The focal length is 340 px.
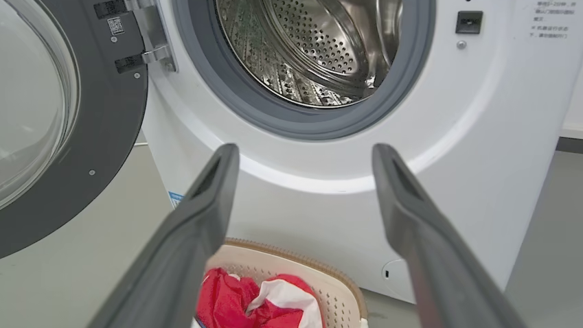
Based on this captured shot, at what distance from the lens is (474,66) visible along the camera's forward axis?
336mm

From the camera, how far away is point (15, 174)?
0.42 meters

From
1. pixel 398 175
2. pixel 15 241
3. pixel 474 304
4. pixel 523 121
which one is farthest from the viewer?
pixel 15 241

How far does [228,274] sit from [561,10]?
562mm

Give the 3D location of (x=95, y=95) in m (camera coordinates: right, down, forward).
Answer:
(-0.261, -0.091, 0.446)

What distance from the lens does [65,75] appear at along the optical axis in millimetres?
412

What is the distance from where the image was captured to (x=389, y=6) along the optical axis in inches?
26.74

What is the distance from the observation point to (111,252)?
31.50 inches

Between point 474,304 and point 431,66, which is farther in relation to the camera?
point 431,66

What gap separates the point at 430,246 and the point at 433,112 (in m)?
0.35

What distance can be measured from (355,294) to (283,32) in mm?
621

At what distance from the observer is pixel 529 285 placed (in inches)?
24.06

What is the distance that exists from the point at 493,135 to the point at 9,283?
0.98m

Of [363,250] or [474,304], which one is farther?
[363,250]

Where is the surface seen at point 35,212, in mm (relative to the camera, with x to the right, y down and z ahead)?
(-342, 64, 458)

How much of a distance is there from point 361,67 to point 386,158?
741mm

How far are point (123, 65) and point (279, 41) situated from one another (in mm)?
460

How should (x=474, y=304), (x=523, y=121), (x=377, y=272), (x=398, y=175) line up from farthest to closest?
(x=377, y=272) → (x=523, y=121) → (x=398, y=175) → (x=474, y=304)

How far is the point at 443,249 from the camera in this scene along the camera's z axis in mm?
73

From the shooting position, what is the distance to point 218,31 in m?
0.51

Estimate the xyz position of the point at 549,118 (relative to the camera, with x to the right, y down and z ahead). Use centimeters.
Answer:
(25.2, -4.4, 31.7)

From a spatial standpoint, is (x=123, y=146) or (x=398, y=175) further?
(x=123, y=146)

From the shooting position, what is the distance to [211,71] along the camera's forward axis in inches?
19.67
